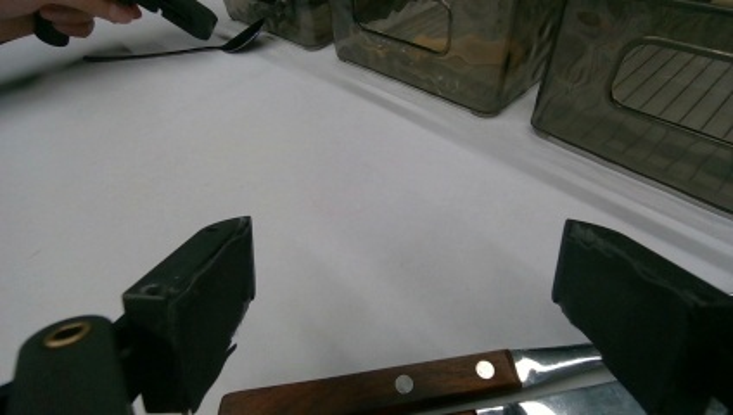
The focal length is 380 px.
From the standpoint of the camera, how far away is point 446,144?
0.216 metres

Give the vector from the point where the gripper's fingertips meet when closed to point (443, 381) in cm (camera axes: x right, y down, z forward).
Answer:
(1.6, 4.8, 0.9)

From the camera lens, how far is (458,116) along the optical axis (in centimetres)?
23.3

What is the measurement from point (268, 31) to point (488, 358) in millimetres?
345

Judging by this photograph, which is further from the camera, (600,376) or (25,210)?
(25,210)

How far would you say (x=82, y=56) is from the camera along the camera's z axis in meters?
0.373

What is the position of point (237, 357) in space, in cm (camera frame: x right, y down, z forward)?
(-4.9, 5.7, 14.4)

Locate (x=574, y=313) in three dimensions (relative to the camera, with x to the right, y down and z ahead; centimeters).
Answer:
(5.0, 2.5, 8.9)

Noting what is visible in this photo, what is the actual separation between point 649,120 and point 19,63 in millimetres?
530

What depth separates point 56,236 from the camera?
202 millimetres

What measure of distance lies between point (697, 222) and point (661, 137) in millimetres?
40

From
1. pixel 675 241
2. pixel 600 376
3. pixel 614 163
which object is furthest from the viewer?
pixel 614 163

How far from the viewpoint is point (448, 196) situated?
189mm

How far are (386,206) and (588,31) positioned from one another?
0.120 m

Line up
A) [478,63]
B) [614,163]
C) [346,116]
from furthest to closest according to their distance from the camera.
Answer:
[346,116], [478,63], [614,163]

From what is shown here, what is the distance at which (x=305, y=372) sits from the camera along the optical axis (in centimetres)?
13.7

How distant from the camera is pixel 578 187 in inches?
7.22

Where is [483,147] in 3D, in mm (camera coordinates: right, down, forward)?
(67, -34, 211)

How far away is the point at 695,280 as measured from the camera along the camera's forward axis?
64 mm

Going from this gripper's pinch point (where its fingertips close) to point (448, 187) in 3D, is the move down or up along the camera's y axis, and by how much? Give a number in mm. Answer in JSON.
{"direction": "up", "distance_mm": 19}

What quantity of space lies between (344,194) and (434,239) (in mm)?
54

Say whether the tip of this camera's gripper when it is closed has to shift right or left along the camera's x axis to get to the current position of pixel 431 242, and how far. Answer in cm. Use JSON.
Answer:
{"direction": "right", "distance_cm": 2.1}

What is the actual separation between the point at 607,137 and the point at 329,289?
6.06 inches

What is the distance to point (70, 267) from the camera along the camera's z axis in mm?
185

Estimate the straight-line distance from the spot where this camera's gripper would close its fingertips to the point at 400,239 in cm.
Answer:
6.2

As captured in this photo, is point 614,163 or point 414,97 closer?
point 614,163

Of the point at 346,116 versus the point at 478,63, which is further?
the point at 346,116
